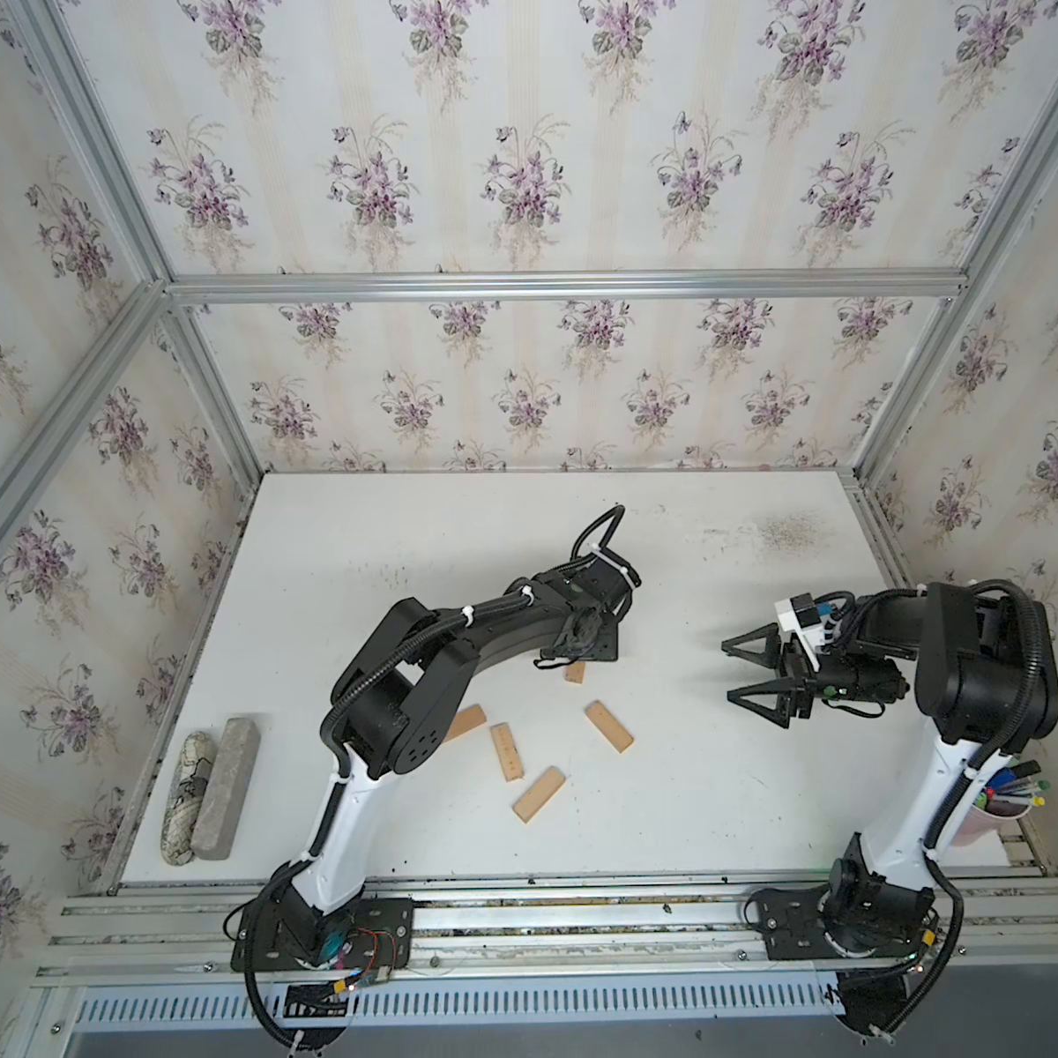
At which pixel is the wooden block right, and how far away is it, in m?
(607, 722), 0.913 m
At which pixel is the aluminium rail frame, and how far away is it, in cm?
(1010, 930), 75.4 cm
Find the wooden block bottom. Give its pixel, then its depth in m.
(529, 804), 0.837 m
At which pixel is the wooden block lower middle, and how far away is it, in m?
(510, 759), 0.873 m
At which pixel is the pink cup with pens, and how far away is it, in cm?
(1008, 793), 76.8 cm
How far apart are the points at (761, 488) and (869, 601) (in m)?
0.476
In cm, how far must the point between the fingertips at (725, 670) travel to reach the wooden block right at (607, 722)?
18.6
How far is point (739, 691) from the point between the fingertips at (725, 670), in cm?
5.4
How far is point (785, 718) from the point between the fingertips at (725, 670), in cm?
9.6
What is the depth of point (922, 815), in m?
0.602
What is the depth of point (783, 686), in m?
0.770
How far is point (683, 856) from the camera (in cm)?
81.2
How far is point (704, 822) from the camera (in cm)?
83.1
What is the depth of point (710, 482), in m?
1.257
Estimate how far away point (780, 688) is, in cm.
77.0
